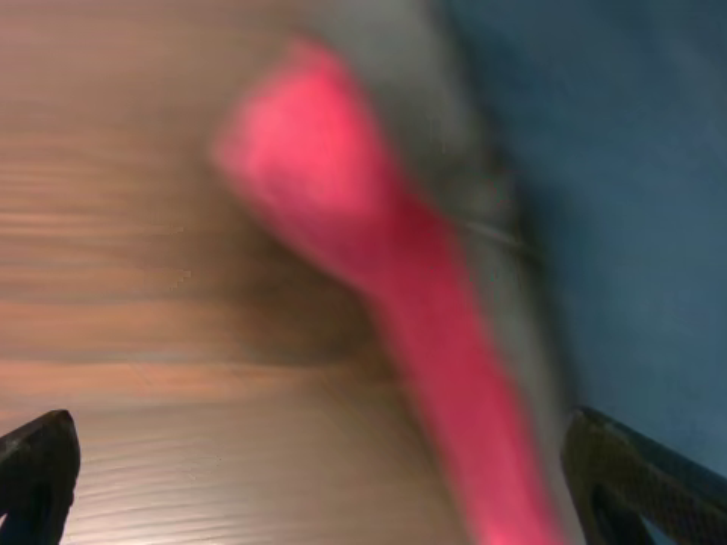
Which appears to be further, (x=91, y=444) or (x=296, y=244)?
(x=296, y=244)

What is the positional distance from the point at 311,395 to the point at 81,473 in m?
0.096

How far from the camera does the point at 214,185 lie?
0.726 ft

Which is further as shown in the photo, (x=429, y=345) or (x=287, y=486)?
(x=429, y=345)

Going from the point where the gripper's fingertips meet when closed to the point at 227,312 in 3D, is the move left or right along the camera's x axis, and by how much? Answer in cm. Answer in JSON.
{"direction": "left", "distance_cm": 5.0}

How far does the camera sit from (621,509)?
0.081 metres

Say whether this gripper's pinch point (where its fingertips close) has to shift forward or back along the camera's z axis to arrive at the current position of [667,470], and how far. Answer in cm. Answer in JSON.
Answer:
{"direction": "back", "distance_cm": 2.0}

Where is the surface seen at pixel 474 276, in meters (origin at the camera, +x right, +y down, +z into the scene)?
(0.050, 0.002, 0.231)

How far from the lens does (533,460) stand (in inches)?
8.67

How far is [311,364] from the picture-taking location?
0.215 meters

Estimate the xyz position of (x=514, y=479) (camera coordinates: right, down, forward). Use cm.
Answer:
(6.4, 8.9, 21.8)

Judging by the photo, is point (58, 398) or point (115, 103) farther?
point (115, 103)

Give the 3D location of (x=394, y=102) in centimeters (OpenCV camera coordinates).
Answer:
(1.4, -8.3, 24.0)

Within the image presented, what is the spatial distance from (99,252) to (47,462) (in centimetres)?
14.0

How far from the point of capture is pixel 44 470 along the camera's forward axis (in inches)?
3.21

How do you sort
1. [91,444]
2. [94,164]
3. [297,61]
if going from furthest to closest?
1. [297,61]
2. [94,164]
3. [91,444]

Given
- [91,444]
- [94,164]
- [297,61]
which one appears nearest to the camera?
[91,444]

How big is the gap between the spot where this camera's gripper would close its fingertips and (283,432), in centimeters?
11.9

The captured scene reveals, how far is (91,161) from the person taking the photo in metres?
0.210

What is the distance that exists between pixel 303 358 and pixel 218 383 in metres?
0.038

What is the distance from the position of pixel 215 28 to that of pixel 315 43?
0.051 m

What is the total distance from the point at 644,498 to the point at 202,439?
16.7cm

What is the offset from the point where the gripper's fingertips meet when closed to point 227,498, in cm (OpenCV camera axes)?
(-4.6, 5.8, 10.0)

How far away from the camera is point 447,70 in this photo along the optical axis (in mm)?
246

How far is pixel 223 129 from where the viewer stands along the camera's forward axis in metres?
0.228

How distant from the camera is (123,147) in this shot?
21.4 centimetres
